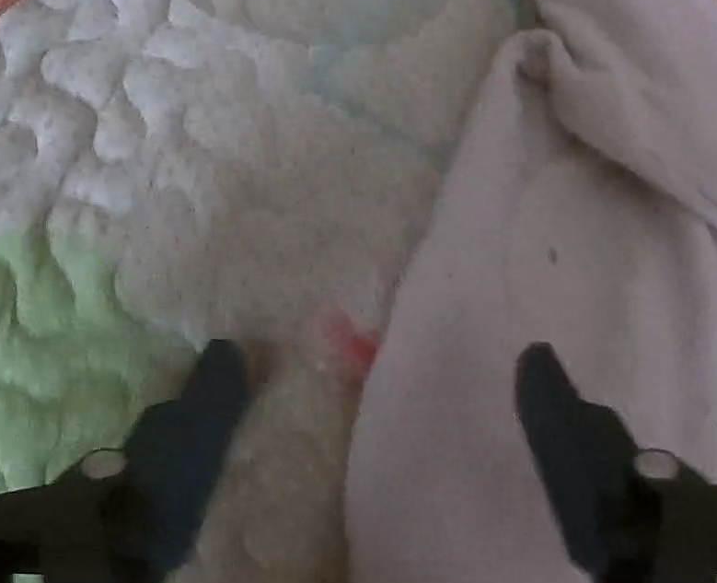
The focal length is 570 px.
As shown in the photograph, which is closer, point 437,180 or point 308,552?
point 308,552

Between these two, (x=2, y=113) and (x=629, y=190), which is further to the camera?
(x=629, y=190)

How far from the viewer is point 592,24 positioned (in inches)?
6.50

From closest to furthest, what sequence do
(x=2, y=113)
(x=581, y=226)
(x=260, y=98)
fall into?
(x=2, y=113)
(x=260, y=98)
(x=581, y=226)

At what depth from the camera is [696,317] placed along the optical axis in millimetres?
163

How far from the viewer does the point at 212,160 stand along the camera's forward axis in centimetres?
13.7

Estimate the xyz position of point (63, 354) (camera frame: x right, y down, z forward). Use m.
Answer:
(-0.065, 0.016, 0.114)

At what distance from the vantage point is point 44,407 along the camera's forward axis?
0.110m

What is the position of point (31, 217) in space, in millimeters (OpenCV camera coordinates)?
(-77, -15, 117)

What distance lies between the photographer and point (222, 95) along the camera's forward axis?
0.467 ft

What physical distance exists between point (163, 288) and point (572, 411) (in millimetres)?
90

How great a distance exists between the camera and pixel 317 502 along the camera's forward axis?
0.407 feet

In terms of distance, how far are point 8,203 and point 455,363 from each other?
0.384 feet

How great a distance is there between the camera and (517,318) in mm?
152

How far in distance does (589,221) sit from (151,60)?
0.140 metres

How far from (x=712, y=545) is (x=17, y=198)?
0.150 meters

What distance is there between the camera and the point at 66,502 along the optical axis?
0.238 ft

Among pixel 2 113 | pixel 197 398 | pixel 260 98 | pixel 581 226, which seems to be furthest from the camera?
pixel 581 226

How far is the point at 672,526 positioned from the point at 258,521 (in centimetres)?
8.6

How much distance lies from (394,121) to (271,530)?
0.114 metres

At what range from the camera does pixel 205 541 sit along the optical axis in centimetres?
11.5

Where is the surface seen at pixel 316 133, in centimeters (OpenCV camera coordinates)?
(-1.2, -4.3, 14.9)

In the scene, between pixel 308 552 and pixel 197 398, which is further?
pixel 308 552
